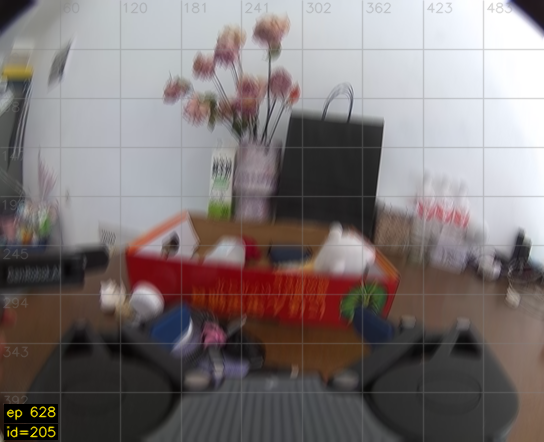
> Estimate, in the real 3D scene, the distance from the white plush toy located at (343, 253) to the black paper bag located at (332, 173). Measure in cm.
41.4
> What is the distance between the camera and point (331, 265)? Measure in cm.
25.9
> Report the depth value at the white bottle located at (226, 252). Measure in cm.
30.6
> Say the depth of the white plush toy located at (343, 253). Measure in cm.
25.3
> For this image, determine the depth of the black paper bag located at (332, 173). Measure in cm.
61.3
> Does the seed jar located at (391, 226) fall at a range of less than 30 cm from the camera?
no
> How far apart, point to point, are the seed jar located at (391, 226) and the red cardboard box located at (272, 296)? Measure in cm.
45.6
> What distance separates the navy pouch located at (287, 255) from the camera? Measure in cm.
42.2
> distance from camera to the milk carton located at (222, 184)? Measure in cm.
72.6
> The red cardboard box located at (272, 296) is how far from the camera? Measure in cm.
27.4
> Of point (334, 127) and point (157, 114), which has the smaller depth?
point (334, 127)
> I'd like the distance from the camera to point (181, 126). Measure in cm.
82.1
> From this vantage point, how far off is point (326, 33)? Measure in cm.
57.9
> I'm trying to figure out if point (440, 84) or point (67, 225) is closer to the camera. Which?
point (440, 84)
